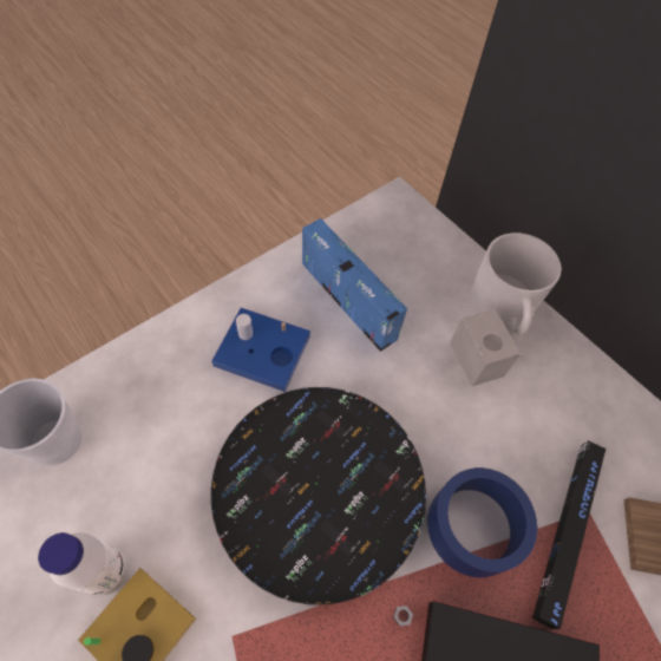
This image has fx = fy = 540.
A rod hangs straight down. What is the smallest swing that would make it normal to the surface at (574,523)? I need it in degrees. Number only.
0
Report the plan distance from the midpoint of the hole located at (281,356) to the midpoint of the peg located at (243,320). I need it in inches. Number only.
2
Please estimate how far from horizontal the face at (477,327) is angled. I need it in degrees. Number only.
0
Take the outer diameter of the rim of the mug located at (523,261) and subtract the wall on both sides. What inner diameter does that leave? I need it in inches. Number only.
3
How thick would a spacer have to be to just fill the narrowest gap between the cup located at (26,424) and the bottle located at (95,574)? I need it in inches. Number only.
4
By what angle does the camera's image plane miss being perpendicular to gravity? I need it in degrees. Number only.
31
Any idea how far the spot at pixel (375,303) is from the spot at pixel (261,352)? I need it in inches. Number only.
6
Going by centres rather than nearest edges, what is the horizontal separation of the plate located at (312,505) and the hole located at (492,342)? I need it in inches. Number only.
10
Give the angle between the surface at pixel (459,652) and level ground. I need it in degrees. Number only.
0
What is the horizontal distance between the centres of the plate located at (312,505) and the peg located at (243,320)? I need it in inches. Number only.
8
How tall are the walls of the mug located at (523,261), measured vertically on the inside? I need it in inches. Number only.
3
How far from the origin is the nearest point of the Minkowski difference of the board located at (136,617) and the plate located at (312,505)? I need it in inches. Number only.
2
